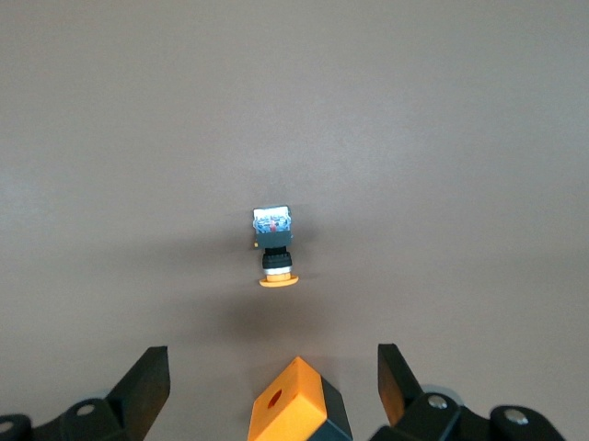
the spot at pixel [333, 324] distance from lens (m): 0.375
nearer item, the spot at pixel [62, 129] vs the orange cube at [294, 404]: orange cube at [294, 404]
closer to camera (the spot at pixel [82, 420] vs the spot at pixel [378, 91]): spot at pixel [82, 420]
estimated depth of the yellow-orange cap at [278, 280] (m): 0.347
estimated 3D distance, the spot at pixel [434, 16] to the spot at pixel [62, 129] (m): 0.390
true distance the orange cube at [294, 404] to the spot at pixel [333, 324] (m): 0.095
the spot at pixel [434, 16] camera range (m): 0.353
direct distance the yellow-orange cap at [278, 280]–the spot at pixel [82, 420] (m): 0.251
